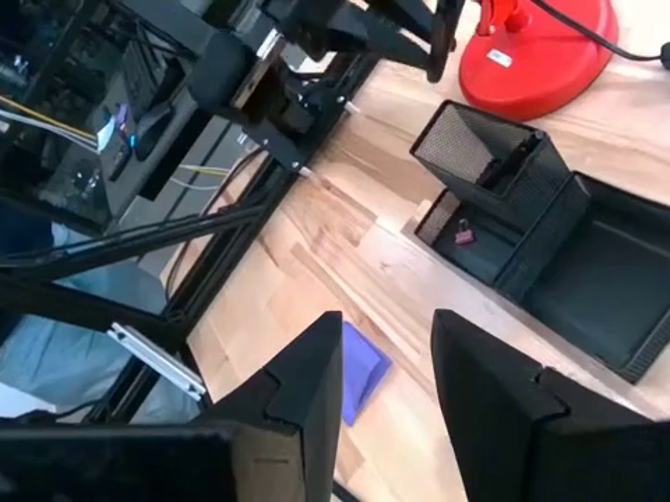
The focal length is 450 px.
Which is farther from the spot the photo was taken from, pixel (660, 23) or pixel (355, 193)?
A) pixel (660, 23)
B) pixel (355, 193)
B) pixel (355, 193)
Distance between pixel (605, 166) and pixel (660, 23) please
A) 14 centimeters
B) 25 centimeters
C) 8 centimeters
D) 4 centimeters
A) 14 centimeters
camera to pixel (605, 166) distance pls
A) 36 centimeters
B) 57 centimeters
A) 36 centimeters
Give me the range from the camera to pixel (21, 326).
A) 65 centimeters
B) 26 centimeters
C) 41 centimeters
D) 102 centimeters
D) 102 centimeters
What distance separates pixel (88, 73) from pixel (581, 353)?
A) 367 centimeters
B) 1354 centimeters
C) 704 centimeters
A) 367 centimeters
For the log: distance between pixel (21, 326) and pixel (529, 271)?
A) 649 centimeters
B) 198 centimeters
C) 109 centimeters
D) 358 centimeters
C) 109 centimeters
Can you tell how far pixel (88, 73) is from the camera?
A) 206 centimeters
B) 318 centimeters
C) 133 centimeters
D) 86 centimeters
B) 318 centimeters
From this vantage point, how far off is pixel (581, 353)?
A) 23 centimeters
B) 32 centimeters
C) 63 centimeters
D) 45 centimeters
B) 32 centimeters
